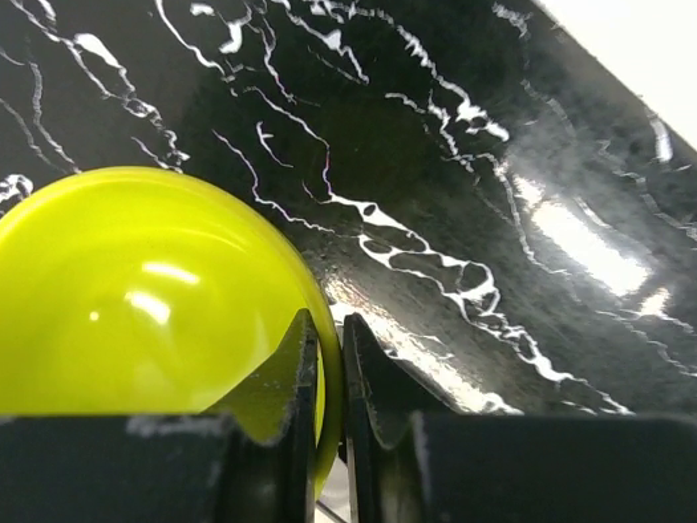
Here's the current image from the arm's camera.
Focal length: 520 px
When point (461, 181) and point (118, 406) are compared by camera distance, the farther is point (461, 181).
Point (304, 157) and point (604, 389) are 194 millimetres apart.
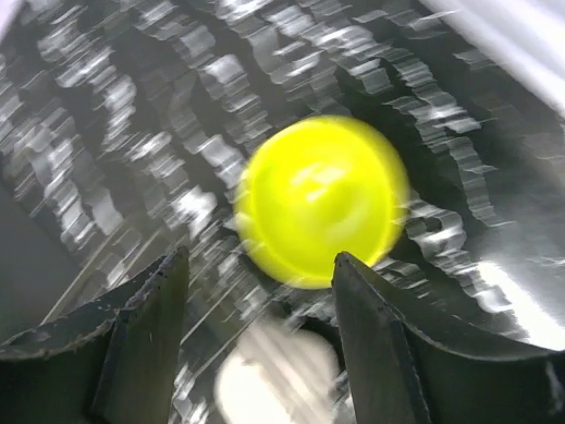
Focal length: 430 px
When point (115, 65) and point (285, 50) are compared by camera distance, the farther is point (115, 65).
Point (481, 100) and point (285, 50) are 158 millimetres apart.
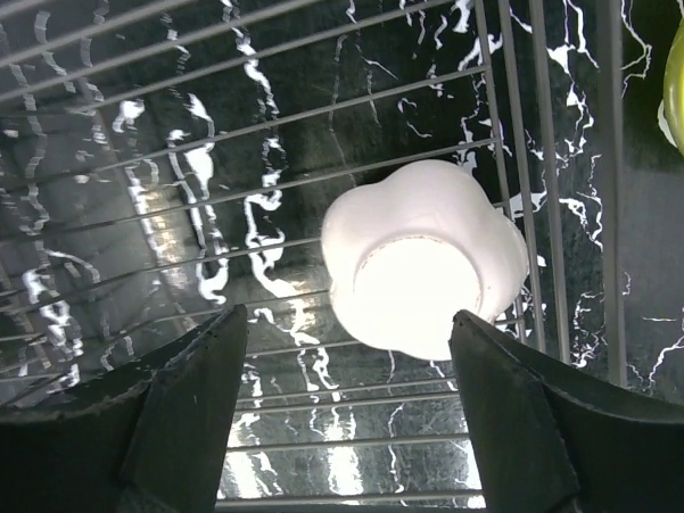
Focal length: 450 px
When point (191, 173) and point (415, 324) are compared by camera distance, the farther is point (191, 173).
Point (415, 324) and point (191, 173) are 154 millimetres apart.
